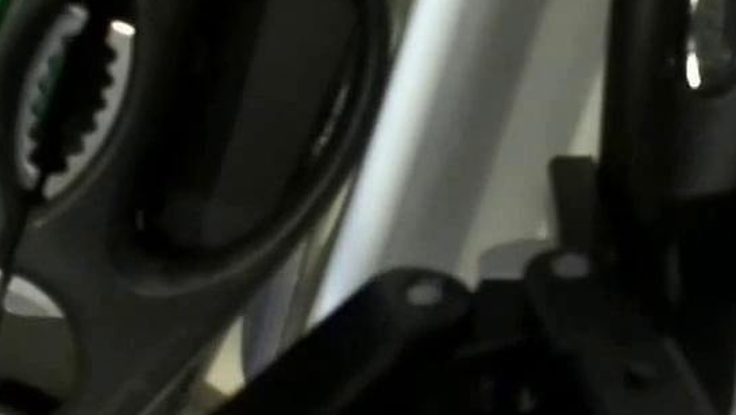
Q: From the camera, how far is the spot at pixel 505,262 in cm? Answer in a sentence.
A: In camera coordinates, the spot at pixel 505,262 has a depth of 14.8 cm.
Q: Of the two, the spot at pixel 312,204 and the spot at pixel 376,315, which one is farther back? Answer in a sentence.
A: From the camera's viewpoint, the farther of the spot at pixel 312,204 and the spot at pixel 376,315 is the spot at pixel 312,204.
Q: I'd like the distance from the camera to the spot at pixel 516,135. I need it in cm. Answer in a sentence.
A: The distance between the lens and the spot at pixel 516,135 is 16.2 cm.
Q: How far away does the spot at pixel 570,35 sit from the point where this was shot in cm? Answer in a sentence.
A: From the lens, the spot at pixel 570,35 is about 16.0 cm away.
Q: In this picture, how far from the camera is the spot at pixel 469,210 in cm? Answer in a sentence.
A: The spot at pixel 469,210 has a depth from the camera of 16.5 cm.
